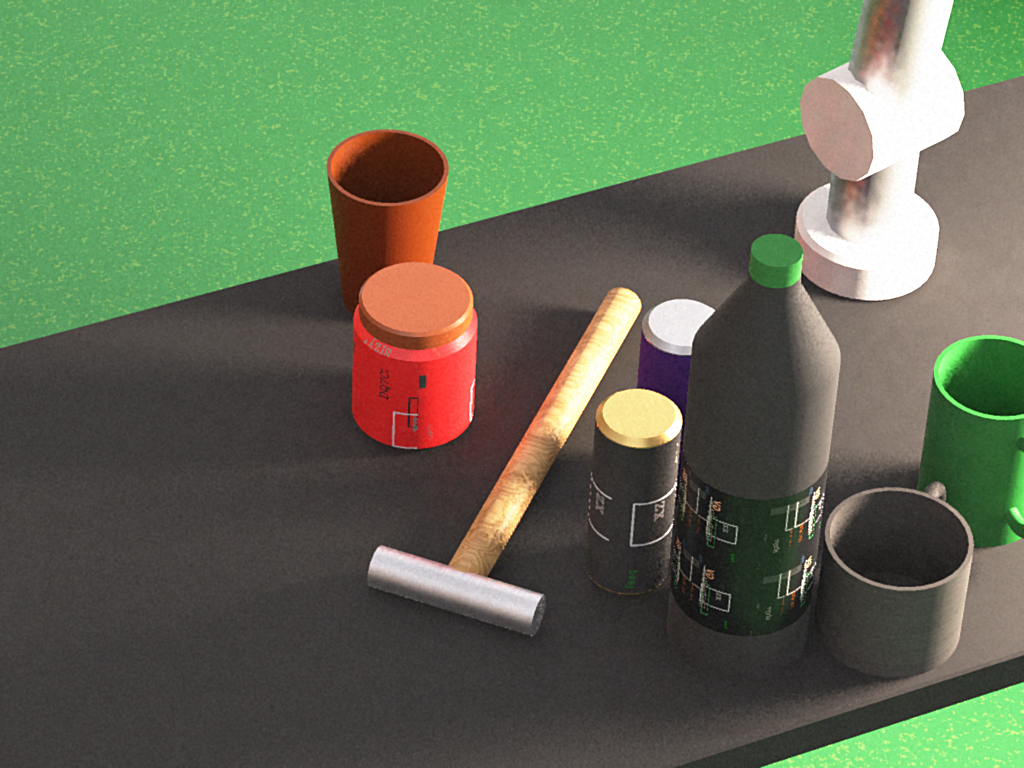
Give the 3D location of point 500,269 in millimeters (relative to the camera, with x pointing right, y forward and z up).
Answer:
(-8, 2829, 79)

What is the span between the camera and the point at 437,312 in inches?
103.79

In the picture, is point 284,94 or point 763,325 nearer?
point 763,325

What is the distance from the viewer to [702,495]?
245.7 cm

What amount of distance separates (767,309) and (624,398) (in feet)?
0.604

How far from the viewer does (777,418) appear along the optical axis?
2397 mm

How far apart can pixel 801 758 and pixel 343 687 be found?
976 mm

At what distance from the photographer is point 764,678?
2.545 meters

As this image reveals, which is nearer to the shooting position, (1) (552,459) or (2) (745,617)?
(2) (745,617)

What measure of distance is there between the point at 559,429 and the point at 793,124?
4.736 feet

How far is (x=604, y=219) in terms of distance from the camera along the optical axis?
113.13 inches

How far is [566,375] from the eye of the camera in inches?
106.80

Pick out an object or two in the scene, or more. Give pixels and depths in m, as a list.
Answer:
- can (633, 491): 2.531 m
- cup (384, 203): 2.698 m

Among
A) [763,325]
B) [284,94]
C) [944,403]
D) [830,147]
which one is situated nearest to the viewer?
[763,325]

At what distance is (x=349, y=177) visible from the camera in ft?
9.060

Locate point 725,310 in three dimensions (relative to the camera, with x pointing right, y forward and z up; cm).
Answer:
(12.4, 239.8, 4.3)

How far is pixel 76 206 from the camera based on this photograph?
393.2 cm

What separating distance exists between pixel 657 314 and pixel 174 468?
0.334 m
